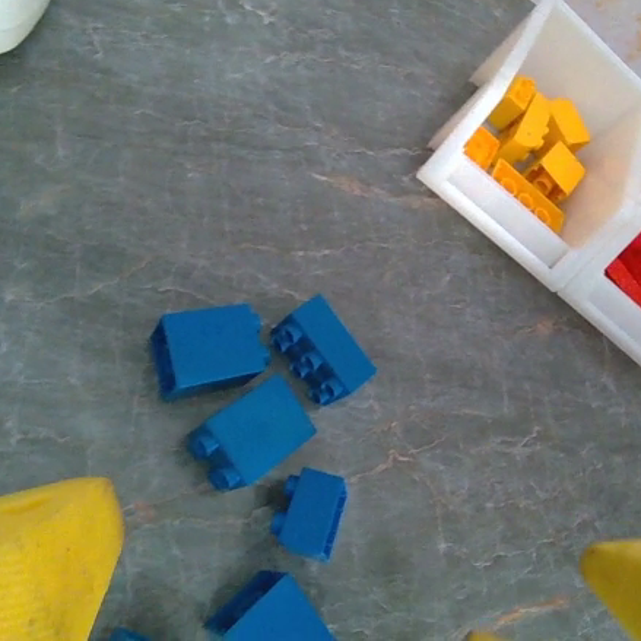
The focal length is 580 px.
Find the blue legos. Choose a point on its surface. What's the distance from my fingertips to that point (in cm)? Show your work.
Where the fingertips would meet: pixel (397, 504), depth ≈ 9.4 cm
Blue legos: pixel (254, 430), depth ≈ 24.0 cm
Forward = object depth - fingertip depth = 24.0 - 9.4 = 14.6 cm
Right of the fingertips ≈ -5.8 cm
Down from the fingertips ≈ 2.3 cm
Straight-line distance = sqrt(forward^2 + right^2 + down^2) = sqrt(14.6^2 + (-5.8)^2 + 2.3^2) = 15.9 cm
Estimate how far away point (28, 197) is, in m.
0.257
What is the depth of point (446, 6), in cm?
47.4
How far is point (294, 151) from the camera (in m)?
0.341
